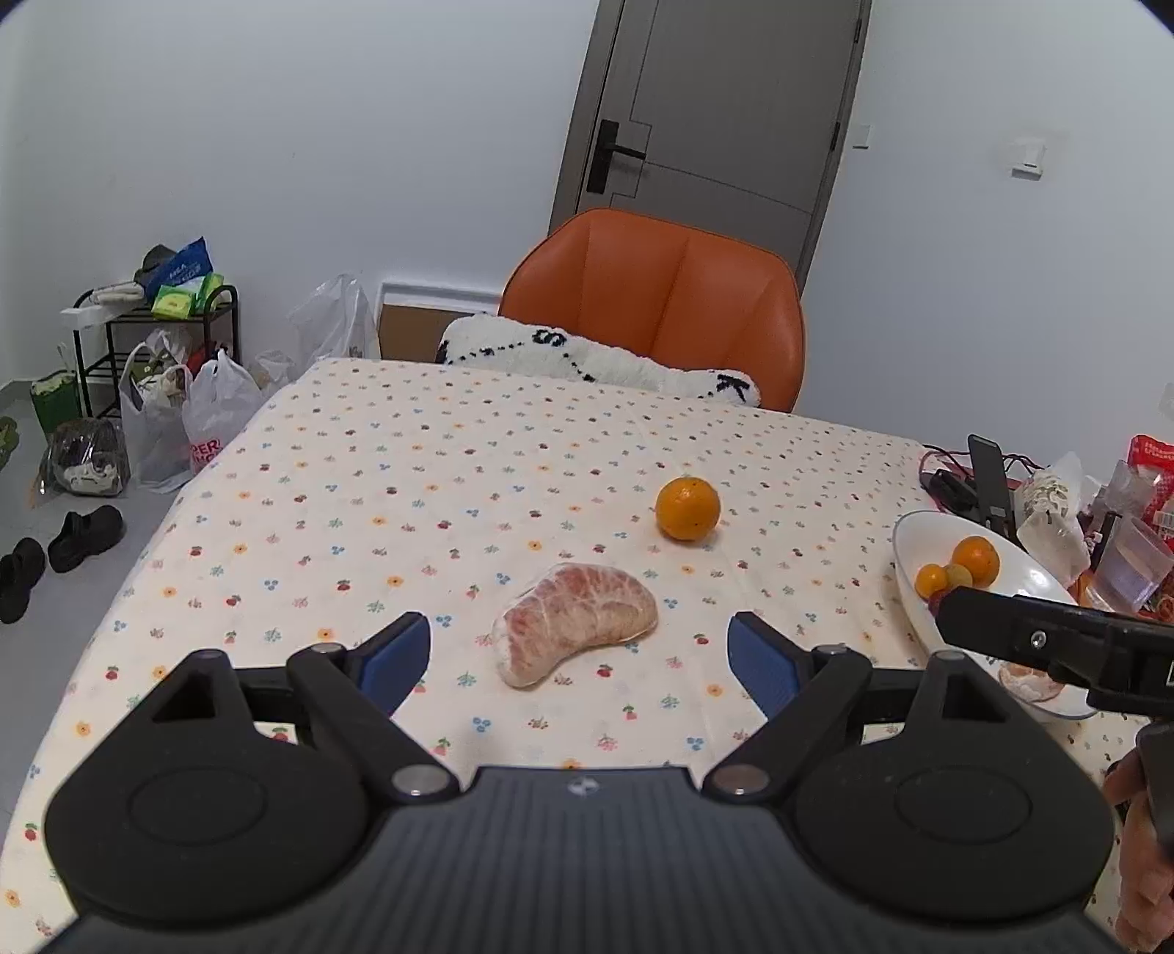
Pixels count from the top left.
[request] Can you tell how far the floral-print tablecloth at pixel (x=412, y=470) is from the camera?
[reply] I'd say 33.9 cm.
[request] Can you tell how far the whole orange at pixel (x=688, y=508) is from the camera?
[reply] I'd say 31.6 cm.
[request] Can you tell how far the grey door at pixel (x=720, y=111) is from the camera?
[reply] I'd say 135.8 cm.
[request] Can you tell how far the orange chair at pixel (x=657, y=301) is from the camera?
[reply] I'd say 83.9 cm.
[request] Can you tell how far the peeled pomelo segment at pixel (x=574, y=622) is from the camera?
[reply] I'd say 24.2 cm.
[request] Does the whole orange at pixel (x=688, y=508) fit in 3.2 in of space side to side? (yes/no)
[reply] Yes.
